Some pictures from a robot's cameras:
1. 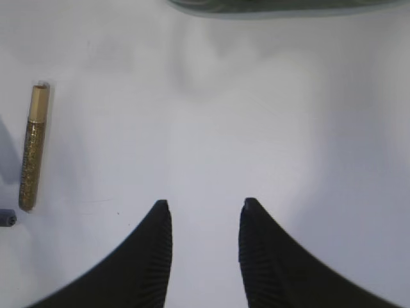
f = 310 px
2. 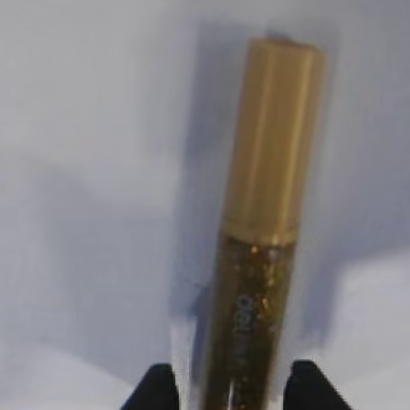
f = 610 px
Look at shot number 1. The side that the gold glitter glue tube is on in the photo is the left.
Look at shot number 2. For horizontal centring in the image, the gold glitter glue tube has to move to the left.
